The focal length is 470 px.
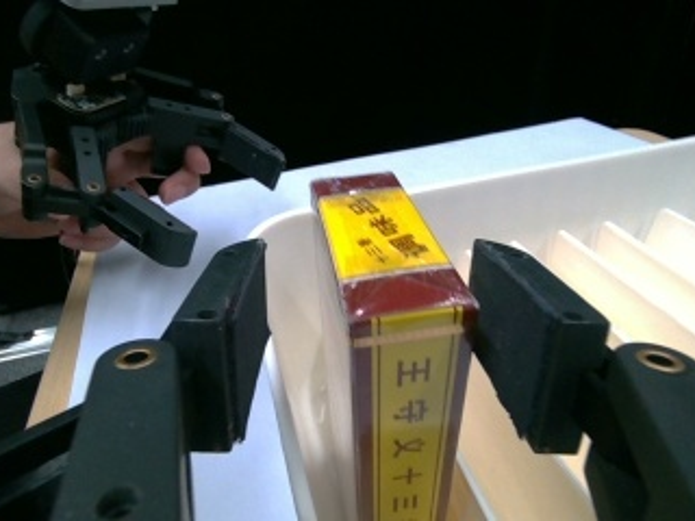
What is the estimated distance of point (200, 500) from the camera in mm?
184

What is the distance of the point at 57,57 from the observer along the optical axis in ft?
0.696

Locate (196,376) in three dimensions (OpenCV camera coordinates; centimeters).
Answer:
(-2.4, 1.8, 7.3)

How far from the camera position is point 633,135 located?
0.477 meters

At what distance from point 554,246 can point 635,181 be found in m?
0.047

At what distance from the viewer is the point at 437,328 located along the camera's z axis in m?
0.086

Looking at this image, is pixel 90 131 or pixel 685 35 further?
pixel 685 35

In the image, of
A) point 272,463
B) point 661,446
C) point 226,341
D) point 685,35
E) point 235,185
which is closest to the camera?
point 661,446

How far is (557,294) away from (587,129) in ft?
1.571

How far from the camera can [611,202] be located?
222mm

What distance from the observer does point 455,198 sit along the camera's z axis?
201 millimetres

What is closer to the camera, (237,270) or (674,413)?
(674,413)

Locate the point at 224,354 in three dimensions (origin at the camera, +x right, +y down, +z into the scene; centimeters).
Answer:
(-1.9, 1.5, 7.4)

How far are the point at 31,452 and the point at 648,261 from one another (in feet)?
0.722

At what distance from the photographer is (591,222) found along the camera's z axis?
0.224 meters

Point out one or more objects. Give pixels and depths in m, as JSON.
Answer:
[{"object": "box", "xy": [394, 285], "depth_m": 0.092}]

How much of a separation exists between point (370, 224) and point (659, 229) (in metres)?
0.188

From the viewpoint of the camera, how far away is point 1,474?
0.202 ft
